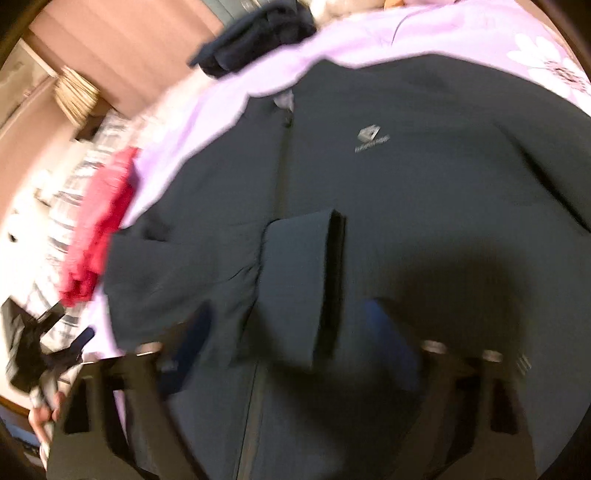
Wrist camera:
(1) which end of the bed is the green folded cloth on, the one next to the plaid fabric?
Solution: The folded cloth next to the plaid fabric is red, not green, and it's on the left side.
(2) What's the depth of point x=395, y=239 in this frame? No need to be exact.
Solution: 5 inches
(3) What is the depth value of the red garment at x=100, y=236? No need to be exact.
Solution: 20 inches
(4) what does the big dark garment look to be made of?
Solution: It looks like a smooth synthetic fabric.
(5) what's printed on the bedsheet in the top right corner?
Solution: a pale flower
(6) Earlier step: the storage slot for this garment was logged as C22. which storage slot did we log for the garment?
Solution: slot C22
